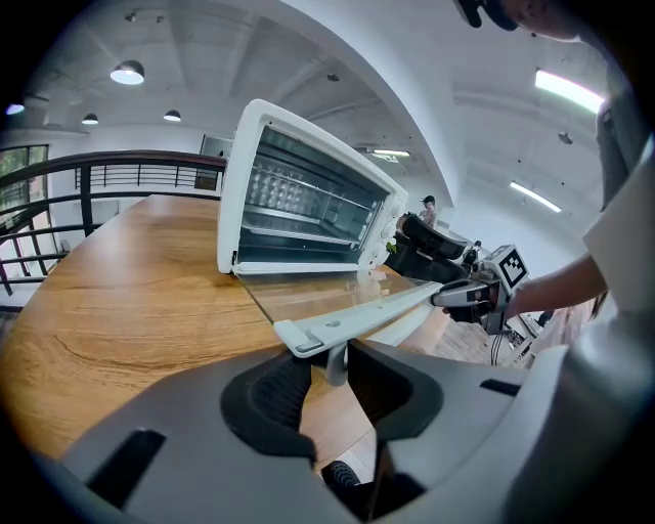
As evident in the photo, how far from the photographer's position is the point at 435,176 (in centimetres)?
242.0

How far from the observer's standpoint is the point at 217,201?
72.1cm

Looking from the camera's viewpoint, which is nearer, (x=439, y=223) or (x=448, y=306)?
(x=448, y=306)

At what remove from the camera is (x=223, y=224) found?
194 millimetres

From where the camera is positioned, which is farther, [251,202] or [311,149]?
[251,202]

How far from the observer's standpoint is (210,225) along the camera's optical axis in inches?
16.45

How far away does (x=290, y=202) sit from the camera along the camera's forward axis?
47.4cm

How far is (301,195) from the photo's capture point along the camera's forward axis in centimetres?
48.4

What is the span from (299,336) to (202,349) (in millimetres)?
139

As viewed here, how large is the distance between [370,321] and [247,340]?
0.505 feet

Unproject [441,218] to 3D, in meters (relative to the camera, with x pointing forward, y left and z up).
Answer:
(3.839, -3.427, 1.320)

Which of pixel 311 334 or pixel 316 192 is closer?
pixel 311 334

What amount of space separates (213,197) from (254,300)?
93.5 centimetres

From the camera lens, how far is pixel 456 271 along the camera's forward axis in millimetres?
690

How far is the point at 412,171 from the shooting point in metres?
4.105

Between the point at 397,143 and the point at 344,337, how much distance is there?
5.002 m

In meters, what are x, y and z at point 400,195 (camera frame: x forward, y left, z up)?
(0.373, -0.202, 0.181)
